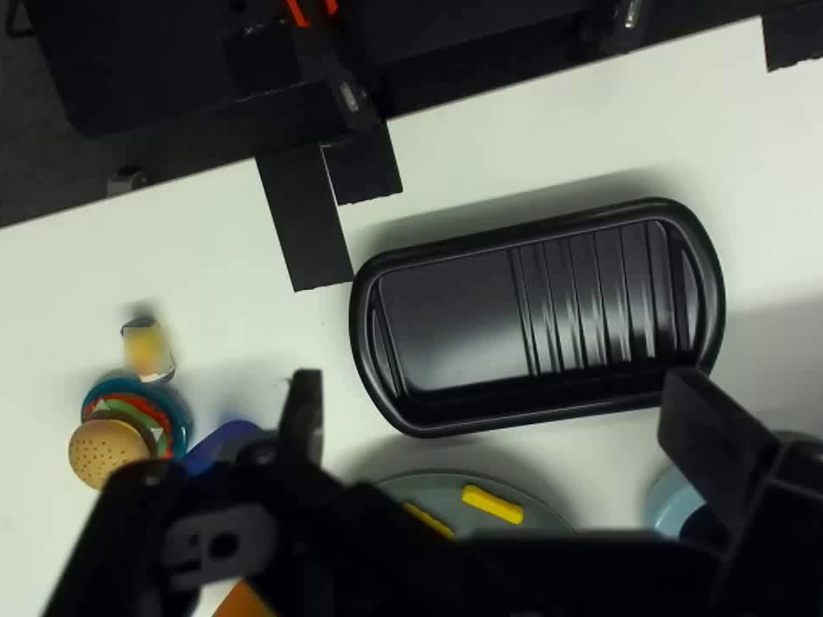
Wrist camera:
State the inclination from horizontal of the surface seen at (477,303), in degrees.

~2 deg.

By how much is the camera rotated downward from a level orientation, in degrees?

~70 deg.

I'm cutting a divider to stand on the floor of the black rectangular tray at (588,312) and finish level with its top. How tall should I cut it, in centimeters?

~2.8 cm.

